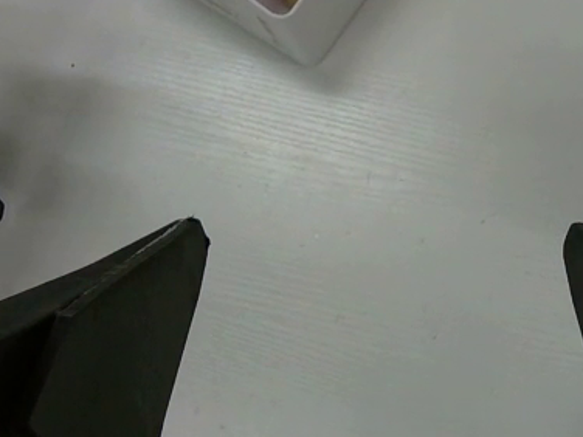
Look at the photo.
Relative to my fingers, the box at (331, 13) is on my left.
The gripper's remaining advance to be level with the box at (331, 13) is 8 inches.
